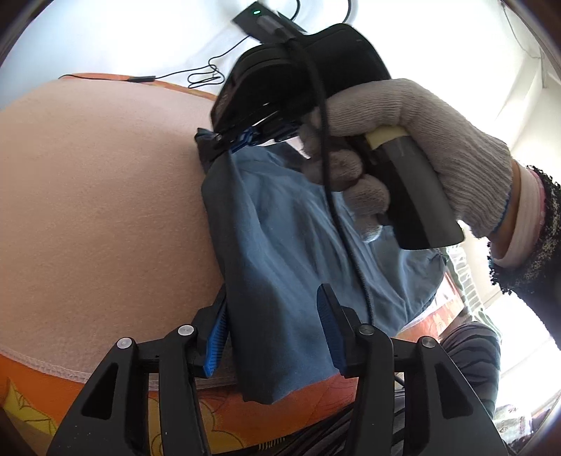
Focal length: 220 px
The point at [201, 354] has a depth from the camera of 2.5 inches.
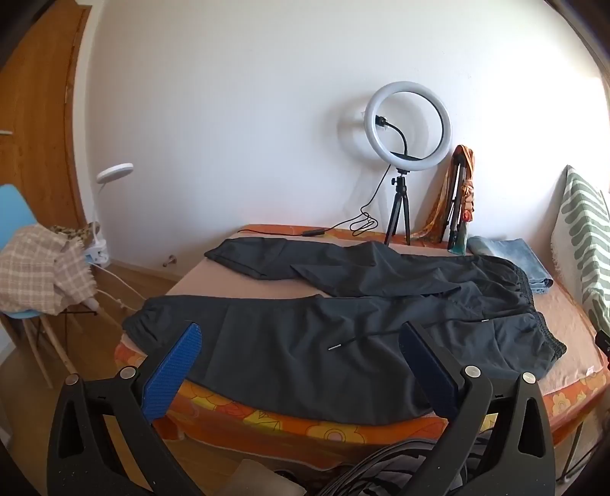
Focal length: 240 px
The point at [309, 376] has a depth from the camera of 11.3 inches.
